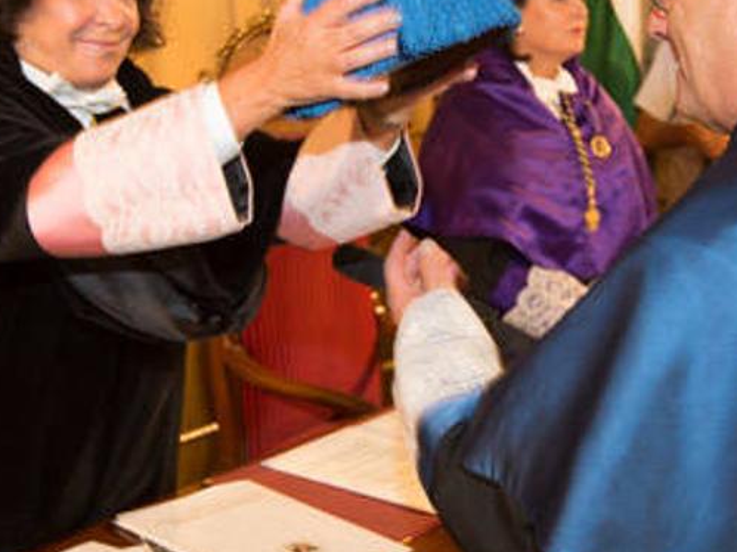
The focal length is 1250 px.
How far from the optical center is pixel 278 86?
1.30 m

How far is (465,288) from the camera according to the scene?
284 cm

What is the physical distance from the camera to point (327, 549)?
5.20 ft

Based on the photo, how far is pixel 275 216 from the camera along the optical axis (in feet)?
5.85

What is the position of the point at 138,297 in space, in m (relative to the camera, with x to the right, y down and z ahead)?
(-0.30, 0.03, 1.62)

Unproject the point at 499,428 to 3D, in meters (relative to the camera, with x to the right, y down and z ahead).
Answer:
(0.11, 0.13, 1.06)

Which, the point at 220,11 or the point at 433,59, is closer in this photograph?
the point at 433,59

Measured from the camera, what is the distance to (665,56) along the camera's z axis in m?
2.95

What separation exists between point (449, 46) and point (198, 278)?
52cm

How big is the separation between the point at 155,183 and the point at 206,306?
1.13 feet

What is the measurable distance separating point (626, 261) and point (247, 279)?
80cm

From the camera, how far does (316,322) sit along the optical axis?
2.93 m

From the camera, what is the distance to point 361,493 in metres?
1.80

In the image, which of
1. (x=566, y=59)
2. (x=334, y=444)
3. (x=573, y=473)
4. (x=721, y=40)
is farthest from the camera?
(x=566, y=59)

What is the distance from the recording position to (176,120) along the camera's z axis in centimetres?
134

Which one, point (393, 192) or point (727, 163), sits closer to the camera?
point (727, 163)

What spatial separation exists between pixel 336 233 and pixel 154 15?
22.1 inches

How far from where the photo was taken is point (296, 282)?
2.90 metres

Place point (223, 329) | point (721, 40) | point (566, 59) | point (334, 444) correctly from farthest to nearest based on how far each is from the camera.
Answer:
point (566, 59), point (334, 444), point (223, 329), point (721, 40)

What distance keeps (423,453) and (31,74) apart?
893 mm

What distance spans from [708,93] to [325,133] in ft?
2.29

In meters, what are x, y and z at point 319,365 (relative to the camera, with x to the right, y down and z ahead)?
(-0.11, 0.21, 2.92)

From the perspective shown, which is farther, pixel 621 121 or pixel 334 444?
pixel 621 121
